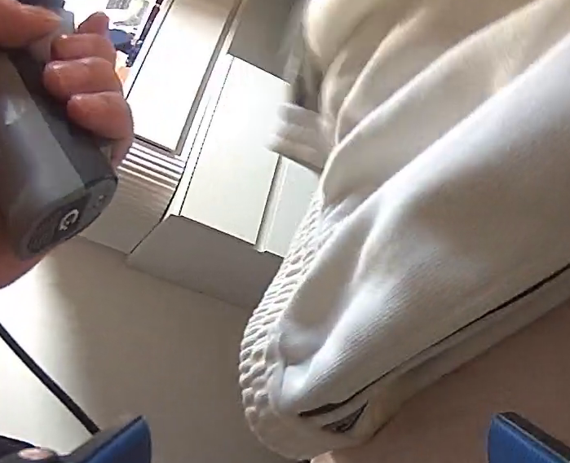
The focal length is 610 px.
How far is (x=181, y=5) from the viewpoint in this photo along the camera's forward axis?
4.587ft

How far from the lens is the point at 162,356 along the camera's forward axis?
141.6 cm

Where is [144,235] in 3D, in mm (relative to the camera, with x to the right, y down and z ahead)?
(-273, 6, 1165)

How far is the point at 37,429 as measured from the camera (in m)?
1.258

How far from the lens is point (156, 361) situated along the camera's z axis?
4.612 feet

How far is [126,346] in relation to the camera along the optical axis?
138.6 cm

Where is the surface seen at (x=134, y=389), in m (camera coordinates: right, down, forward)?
(-0.359, 0.365, 1.369)

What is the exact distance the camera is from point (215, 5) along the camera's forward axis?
1244 millimetres

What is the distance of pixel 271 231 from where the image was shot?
3.847 feet

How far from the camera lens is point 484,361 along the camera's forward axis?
224mm

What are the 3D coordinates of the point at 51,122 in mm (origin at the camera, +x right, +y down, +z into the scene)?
(-86, -41, 212)

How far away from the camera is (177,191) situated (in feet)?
3.645
